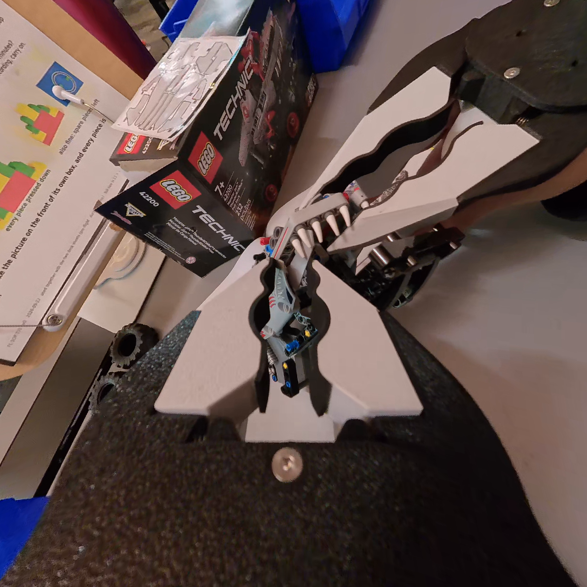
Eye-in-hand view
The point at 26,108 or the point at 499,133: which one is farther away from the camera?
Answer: the point at 26,108
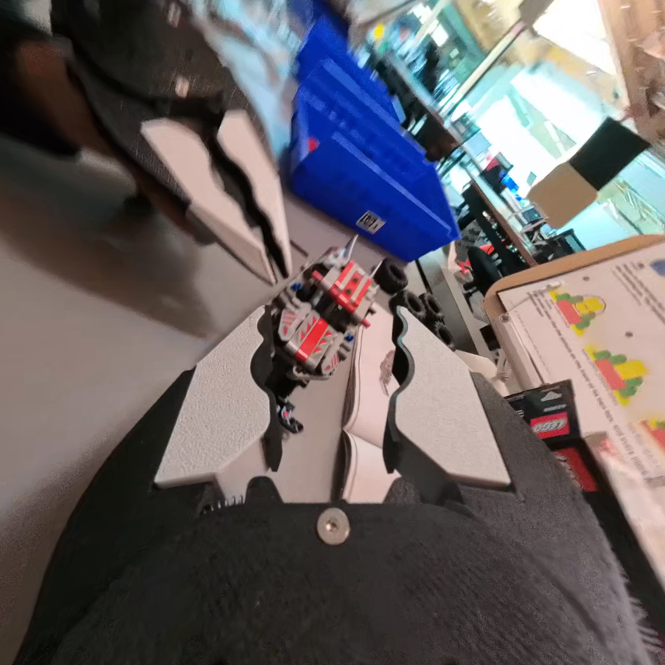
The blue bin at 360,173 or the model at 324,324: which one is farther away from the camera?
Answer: the blue bin
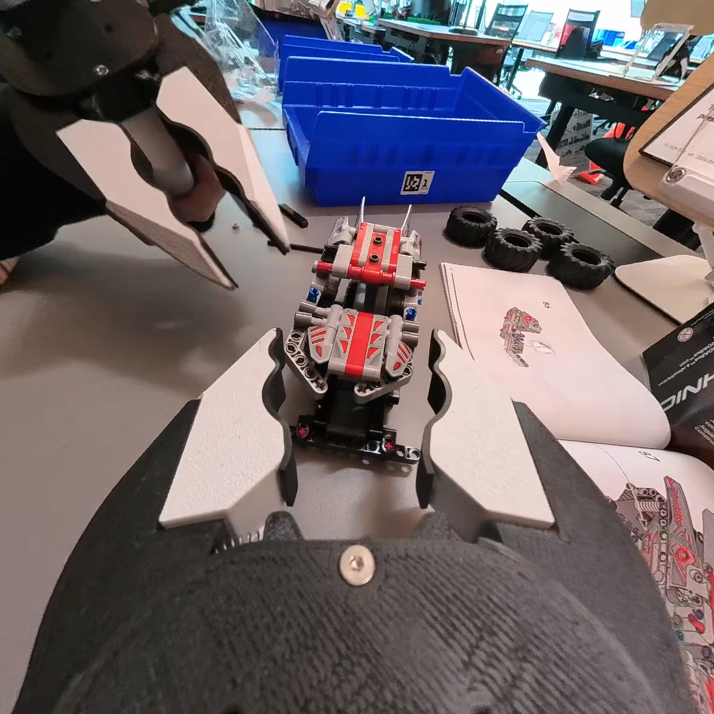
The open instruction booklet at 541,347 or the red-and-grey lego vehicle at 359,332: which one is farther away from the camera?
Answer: the open instruction booklet
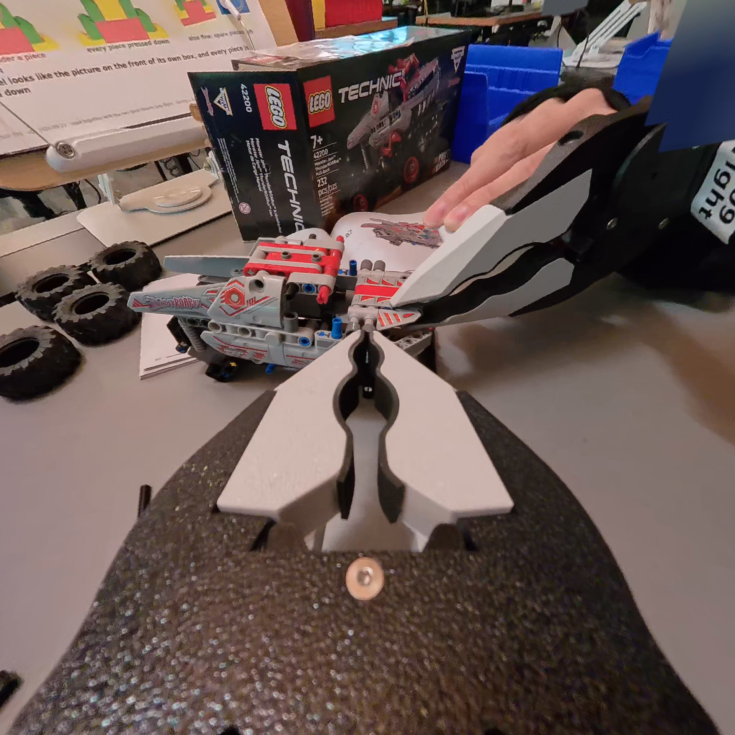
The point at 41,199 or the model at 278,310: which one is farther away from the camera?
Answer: the point at 41,199
